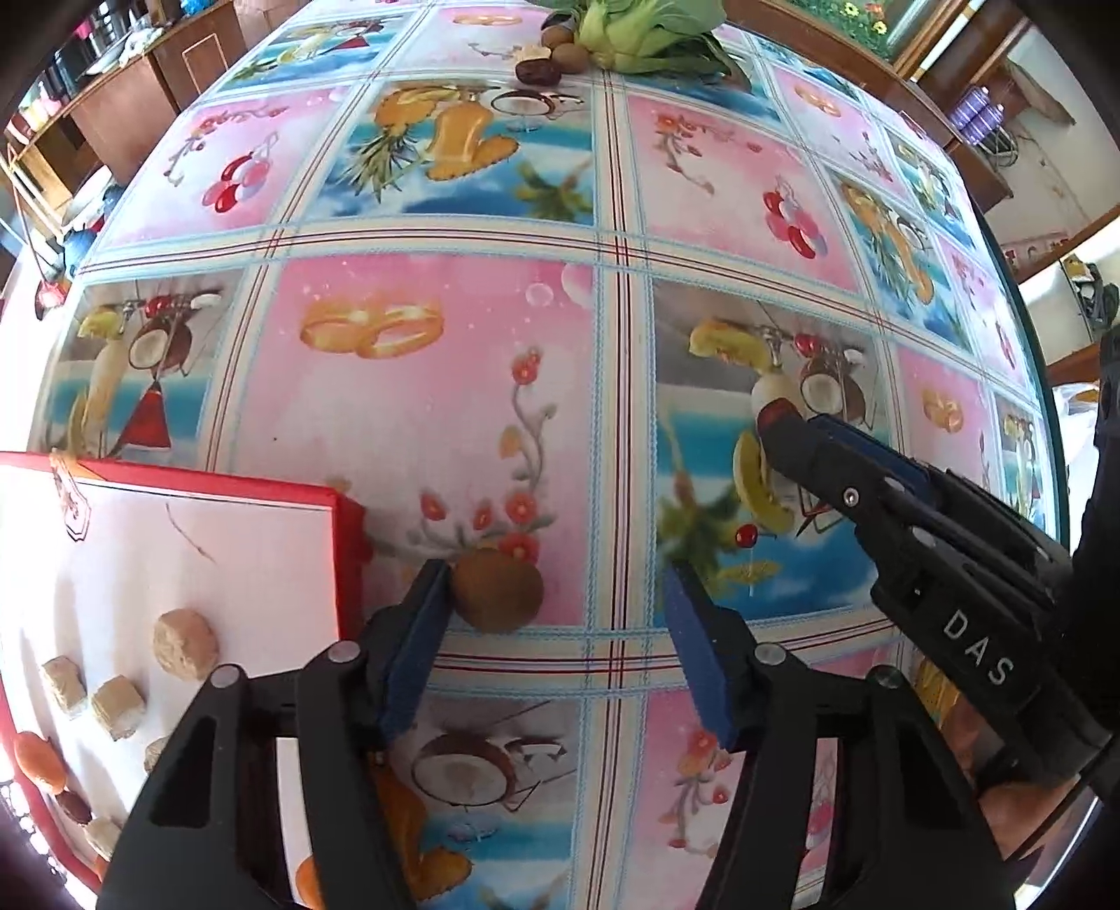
If this image were displayed normally, would the part of the red-rimmed tray at column 346, row 554 show up on the right or left half?
Left.

In a vertically flipped version of this photo, is the red-rimmed tray at column 346, row 554 on the left or right?
Left.

